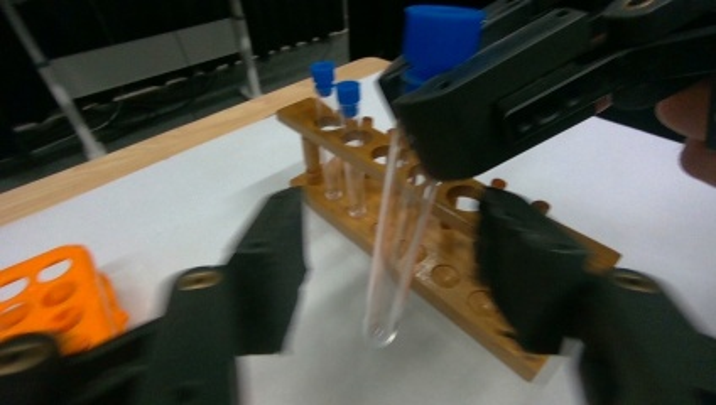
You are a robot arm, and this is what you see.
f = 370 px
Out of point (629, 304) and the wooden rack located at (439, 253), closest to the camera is point (629, 304).
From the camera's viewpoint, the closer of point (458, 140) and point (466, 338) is point (458, 140).
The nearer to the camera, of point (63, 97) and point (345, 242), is point (345, 242).
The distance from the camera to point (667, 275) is 26 cm.
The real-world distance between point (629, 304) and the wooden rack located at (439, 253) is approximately 21 cm.
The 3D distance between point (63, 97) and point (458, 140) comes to 173 cm.
